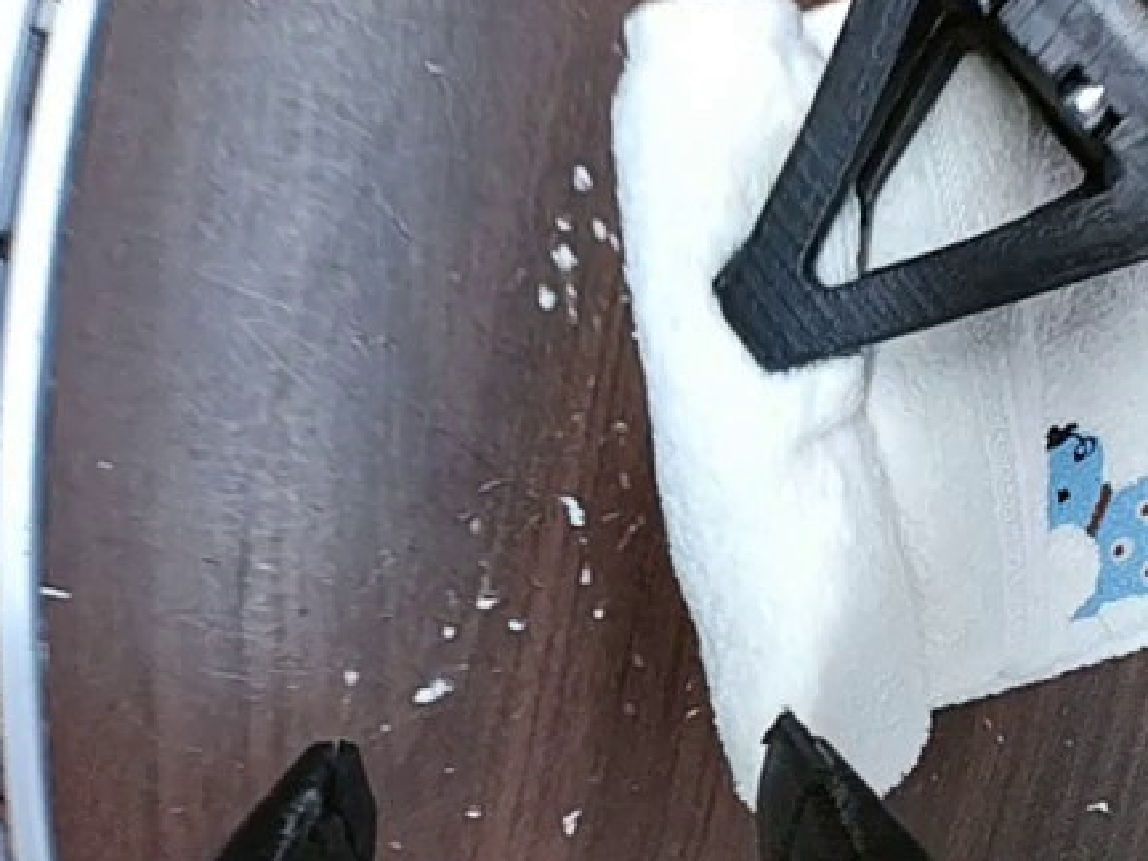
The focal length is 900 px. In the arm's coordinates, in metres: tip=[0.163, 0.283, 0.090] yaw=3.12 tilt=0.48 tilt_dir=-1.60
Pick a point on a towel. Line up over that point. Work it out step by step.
Towel: pixel (1005, 498)
Spot straight below the gripper: (569, 615)
Error right in the image ≈ 0.082 m
Error up in the image ≈ 0.021 m
Image right, in the arm's axes = (cos(yaw), sin(yaw)) = (cos(3.12), sin(3.12)) = (-1.000, 0.022)
Image up, in the arm's axes = (-sin(yaw), cos(yaw)) = (-0.022, -1.000)
Move = error right * image right + error up * image up = 0.082 * (-1.000, 0.022) + 0.021 * (-0.022, -1.000) = (-0.082, -0.019) m
New position = tip + move = (0.163, 0.283) + (-0.082, -0.019) = (0.081, 0.264) m
Length of the move = sqrt((-0.082)^2 + (-0.019)^2) = 0.084 m
Lined up already (within 0.02 m)? 0.084 >= 0.02, so no
